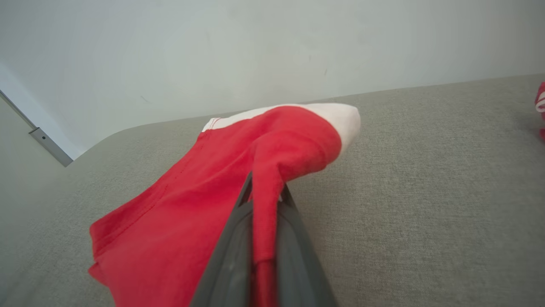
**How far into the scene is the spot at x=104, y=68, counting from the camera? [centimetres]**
59.9

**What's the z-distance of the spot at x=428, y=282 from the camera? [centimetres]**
12.1

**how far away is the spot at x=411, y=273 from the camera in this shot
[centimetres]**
12.7

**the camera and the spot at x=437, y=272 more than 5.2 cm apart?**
yes

